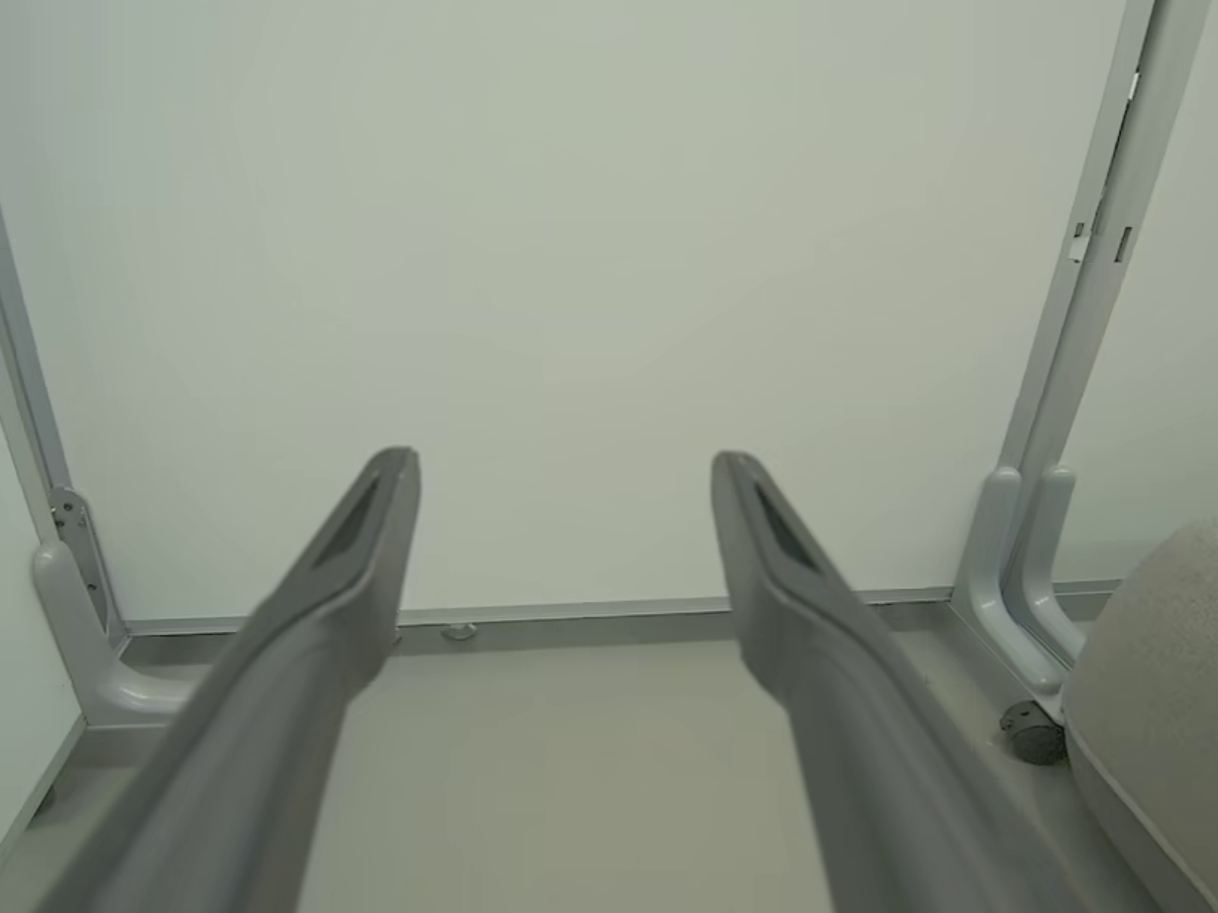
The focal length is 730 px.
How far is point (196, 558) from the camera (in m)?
0.74
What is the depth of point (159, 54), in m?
0.54
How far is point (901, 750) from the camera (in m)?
0.06
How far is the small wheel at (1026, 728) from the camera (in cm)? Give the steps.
Real span ≈ 6.8 cm
Endpoints: (1007, 709), (1059, 761)
Span in the image = √((1059 - 1007)² + (761 - 709)²) = 74 px
Distance = focal length × real span / span in the image = 730 × 6.8 / 74 = 67.1 cm
